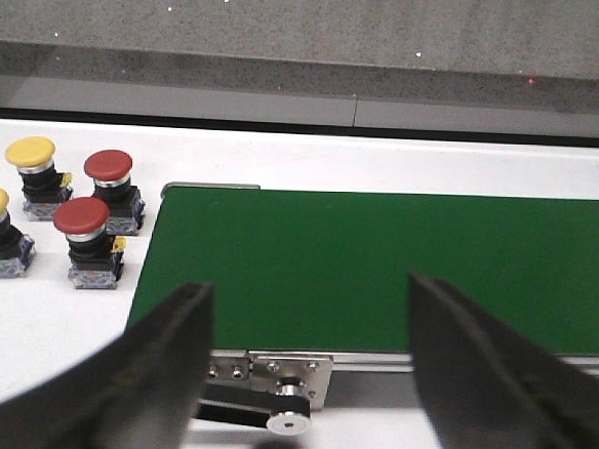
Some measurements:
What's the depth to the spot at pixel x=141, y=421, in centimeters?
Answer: 8.0cm.
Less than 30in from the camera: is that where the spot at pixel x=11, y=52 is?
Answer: Yes.
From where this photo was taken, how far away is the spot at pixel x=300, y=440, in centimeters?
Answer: 34.6cm.
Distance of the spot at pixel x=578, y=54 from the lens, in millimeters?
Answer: 573mm.
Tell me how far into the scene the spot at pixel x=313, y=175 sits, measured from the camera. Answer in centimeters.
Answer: 54.1cm.
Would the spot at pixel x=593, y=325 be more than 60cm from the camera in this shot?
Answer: No.
